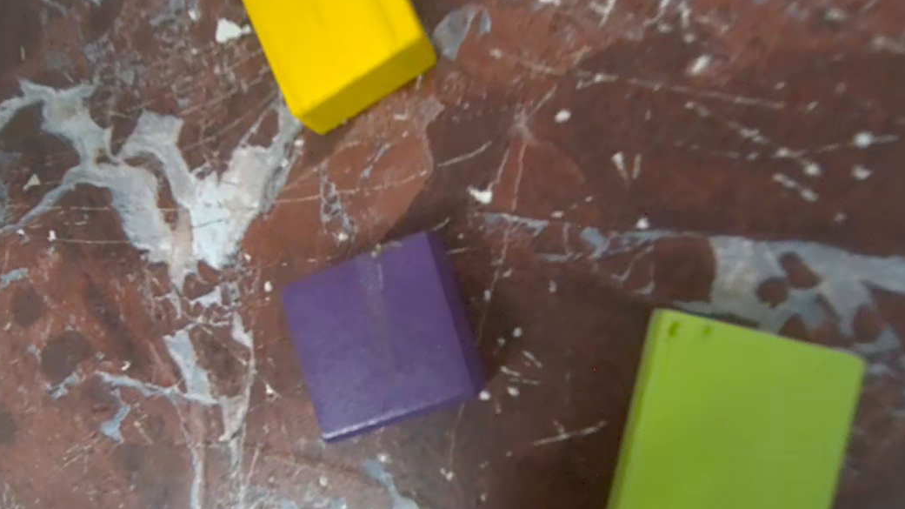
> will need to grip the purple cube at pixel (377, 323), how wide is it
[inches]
1.3
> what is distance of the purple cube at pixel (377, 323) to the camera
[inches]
4.2
